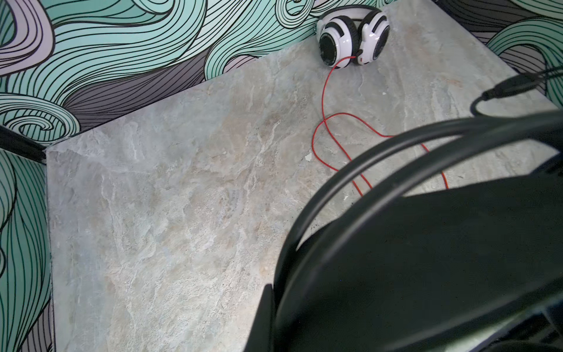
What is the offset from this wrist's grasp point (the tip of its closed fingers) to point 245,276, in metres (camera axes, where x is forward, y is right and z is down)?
(0.272, -0.058, 0.114)

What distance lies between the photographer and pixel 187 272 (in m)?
0.37

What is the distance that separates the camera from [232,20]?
466mm

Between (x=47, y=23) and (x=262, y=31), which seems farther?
(x=262, y=31)

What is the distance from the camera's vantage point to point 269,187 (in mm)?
421

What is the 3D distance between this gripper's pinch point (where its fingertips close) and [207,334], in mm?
335

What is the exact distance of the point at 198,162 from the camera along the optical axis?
44.8cm

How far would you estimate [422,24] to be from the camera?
55.5 cm

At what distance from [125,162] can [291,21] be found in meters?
0.53

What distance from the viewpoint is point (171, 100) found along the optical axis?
510 millimetres

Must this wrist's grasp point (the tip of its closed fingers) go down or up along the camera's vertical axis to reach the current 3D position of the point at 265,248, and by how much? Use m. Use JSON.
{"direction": "down", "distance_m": 0.070}

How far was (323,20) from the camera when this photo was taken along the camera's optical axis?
524mm

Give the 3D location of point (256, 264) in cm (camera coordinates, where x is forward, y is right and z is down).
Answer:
(37.1, -3.9, 14.7)

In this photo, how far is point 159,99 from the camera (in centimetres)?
53.7

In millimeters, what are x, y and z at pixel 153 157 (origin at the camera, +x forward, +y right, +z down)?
(458, -287, -51)

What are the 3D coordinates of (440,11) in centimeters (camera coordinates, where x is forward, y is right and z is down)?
(56.8, 47.1, -45.5)

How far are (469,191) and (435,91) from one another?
21.59 inches

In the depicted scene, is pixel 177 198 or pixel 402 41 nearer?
pixel 177 198

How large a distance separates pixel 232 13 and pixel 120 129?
37.5cm

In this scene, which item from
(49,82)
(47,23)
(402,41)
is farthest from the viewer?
(402,41)

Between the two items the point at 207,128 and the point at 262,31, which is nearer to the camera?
the point at 207,128

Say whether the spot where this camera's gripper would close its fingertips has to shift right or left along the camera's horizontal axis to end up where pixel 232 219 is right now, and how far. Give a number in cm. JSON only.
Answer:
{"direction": "left", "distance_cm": 9.1}

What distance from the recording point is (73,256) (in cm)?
39.4

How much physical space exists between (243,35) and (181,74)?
0.603 feet

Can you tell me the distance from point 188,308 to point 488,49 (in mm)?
898

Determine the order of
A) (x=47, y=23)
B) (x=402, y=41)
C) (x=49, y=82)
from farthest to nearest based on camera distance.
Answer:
1. (x=402, y=41)
2. (x=49, y=82)
3. (x=47, y=23)

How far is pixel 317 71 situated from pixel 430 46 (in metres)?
0.31
